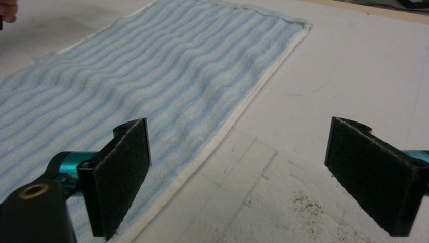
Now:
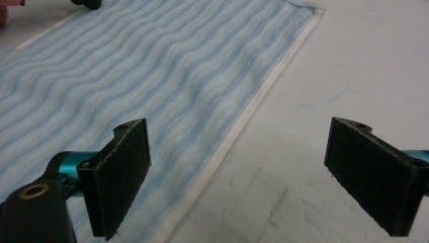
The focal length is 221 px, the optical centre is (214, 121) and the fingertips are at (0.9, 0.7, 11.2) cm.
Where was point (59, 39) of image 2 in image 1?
[91, 47]
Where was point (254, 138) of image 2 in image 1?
[252, 117]
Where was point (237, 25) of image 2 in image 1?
[239, 36]
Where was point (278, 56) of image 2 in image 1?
[273, 59]
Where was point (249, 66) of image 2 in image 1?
[249, 66]
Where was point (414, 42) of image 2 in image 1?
[384, 49]
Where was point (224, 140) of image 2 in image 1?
[228, 118]
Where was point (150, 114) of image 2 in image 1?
[167, 101]
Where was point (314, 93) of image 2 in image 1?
[300, 86]
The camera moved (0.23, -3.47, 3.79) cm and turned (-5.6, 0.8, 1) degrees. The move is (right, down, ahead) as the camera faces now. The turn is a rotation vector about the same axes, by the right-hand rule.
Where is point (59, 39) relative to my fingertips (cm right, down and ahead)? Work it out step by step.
Same point in image 1: (91, 47)
Lens distortion: small
Without the rotation = (91, 47) rotated by (5.6, -0.8, -1) degrees = (81, 24)
Parallax in x = 81 - 59 = 22 px
Pixels from centre = 81 - 214 = -133 px
Depth = (focal length · move right - pixels from centre · move ahead) / parallax = (221 · 0.23 - (-133) · 3.79) / 22 = (50.83 - (-504.07)) / 22 = 554.9 / 22 = 25.2 cm
Right of the camera ≈ -17.9 cm
Down from the camera ≈ -9.4 cm
From the fingertips = (right, down, depth) - fingertips = (-17.9, -9.4, 25.2) - (0.9, 0.7, 11.2) = (-18.8, -10.1, 14.0) cm
Would the fingertips close on that exact spot? no
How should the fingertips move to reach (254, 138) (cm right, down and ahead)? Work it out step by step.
Same point in image 1: (252, 117)
Lens distortion: small
Without the rotation = (252, 117) rotated by (5.6, -0.8, -1) degrees = (249, 95)
Parallax in y = 95 - 138 = -43 px
Pixels from centre = 95 - 121 = -26 px
Depth = (focal length · move down - pixels from centre · move ahead) / parallax = (221 · (-3.47) - (-26) · 3.79) / (-43) = (-766.87 - (-98.54)) / (-43) = -668.33 / (-43) = 15.5 cm
Right of the camera = (x - centre x) · depth / focal length = (254 - 214) · 15.5 / 221 = 2.8 cm
Down from the camera = (y - centre y) · depth / focal length = (138 - 121) · 15.5 / 221 = 1.2 cm
From the fingertips = (right, down, depth) - fingertips = (2.8, 1.2, 15.5) - (0.9, 0.7, 11.2) = (1.9, 0.5, 4.3) cm
Would the fingertips close on that exact spot? no
